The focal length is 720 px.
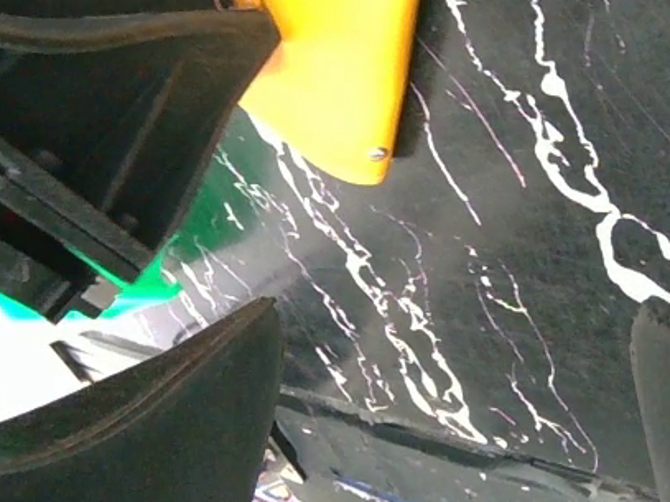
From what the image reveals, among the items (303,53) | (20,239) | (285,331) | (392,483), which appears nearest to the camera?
(20,239)

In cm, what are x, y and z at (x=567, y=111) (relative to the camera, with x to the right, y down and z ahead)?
(6.3, -3.8, 18.7)

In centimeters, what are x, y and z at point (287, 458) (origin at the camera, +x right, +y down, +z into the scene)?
(-3.3, 15.5, 55.6)

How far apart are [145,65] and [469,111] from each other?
9.1 centimetres

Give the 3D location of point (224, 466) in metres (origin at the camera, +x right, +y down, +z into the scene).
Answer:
(-0.017, 0.034, 0.118)

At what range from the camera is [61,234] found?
0.582 feet

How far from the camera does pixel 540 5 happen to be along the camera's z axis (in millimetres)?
172

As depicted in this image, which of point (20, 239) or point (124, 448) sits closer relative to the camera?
point (124, 448)

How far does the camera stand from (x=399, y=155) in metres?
0.25

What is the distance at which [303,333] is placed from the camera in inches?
15.79

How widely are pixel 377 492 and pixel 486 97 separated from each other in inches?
13.93

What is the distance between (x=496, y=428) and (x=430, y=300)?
3.03 inches

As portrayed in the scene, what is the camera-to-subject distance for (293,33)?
221 millimetres

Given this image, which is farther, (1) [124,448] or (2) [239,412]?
(2) [239,412]

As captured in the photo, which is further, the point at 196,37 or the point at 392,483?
the point at 392,483

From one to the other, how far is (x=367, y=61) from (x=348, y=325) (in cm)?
17.6

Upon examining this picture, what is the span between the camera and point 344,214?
0.30m

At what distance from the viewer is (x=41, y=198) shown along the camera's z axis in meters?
0.17

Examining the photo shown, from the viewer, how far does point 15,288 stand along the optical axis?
17.7 centimetres

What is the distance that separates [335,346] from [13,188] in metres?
0.24

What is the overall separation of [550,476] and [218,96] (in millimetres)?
230

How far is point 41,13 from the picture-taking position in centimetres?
20.3

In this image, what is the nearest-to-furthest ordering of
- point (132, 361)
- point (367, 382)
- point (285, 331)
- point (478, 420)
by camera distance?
point (478, 420), point (367, 382), point (285, 331), point (132, 361)
